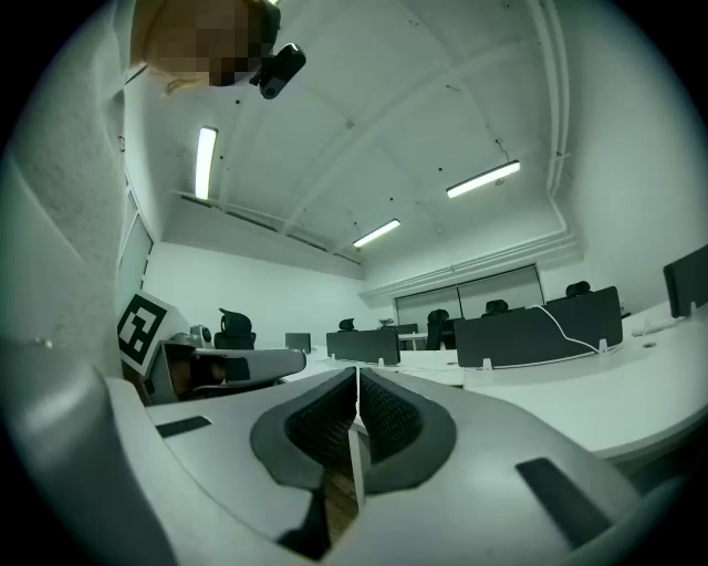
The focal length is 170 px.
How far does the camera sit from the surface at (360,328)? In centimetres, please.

443.5 cm

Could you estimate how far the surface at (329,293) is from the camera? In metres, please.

4.124 m

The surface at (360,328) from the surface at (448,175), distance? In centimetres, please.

400.0 cm

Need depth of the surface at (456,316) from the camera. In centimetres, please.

340.0 cm

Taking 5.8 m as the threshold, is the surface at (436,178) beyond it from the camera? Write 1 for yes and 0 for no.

0

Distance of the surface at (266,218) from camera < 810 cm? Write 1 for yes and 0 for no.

1

